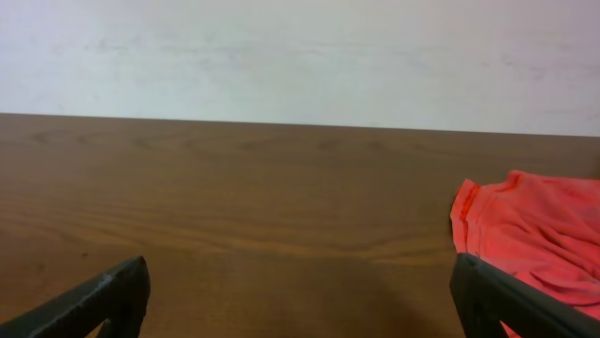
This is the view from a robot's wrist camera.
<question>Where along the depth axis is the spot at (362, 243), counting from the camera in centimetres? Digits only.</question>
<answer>33.8</answer>
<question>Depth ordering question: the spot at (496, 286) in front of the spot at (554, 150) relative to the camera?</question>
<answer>yes</answer>
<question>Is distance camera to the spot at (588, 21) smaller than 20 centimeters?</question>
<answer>no</answer>
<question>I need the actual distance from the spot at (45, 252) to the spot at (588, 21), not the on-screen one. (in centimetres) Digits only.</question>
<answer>81.5</answer>
